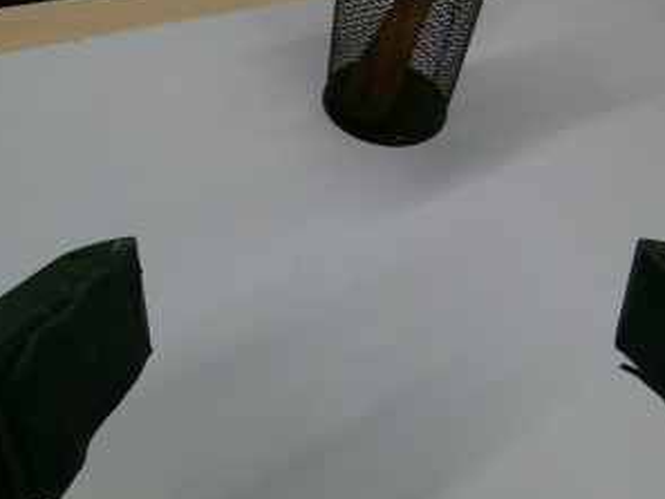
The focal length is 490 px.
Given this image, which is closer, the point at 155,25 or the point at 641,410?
the point at 641,410

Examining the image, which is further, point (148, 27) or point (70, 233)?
point (148, 27)

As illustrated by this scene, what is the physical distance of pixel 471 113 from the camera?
1.067 ft

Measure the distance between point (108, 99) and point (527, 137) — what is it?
265 mm

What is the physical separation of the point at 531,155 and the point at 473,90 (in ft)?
0.226

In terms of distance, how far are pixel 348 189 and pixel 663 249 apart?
0.199 m

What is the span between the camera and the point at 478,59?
36.6cm

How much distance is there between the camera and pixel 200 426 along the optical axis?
0.613ft

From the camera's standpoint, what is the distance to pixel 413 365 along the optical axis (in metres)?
0.212

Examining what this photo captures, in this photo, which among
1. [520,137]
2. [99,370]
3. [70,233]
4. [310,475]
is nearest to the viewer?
[99,370]

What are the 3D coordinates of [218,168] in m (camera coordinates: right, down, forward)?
(-0.063, -0.045, 0.271)

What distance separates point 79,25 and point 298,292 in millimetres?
300

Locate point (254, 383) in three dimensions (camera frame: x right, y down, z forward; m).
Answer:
(-0.032, 0.055, 0.200)

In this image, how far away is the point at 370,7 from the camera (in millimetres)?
237

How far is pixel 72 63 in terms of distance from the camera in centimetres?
31.6

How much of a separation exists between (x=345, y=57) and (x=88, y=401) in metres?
0.240

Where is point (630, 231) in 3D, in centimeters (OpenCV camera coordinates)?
(17.3, -1.0, 27.5)

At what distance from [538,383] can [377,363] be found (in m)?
0.073

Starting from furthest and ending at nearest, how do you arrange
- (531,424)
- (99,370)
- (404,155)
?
(404,155), (531,424), (99,370)

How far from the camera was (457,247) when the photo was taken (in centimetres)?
25.5

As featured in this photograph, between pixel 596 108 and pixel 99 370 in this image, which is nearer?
pixel 99 370

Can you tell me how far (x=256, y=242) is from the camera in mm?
243

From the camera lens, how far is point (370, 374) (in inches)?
8.17
